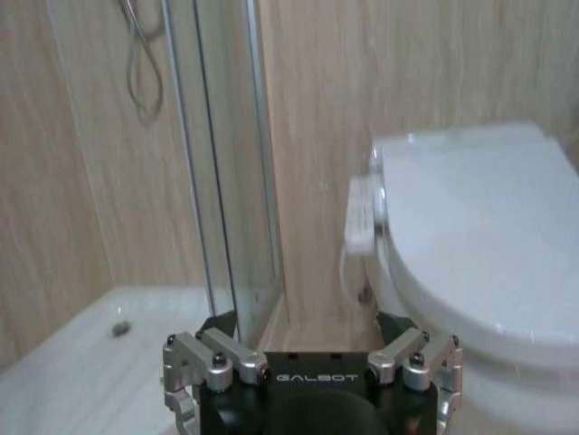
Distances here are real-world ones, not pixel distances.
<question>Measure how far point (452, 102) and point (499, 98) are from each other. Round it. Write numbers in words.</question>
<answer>Twelve centimetres</answer>
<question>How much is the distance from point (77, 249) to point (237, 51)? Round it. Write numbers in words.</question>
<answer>Eighty-seven centimetres</answer>
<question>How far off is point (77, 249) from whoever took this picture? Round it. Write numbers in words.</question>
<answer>One hundred fourteen centimetres</answer>
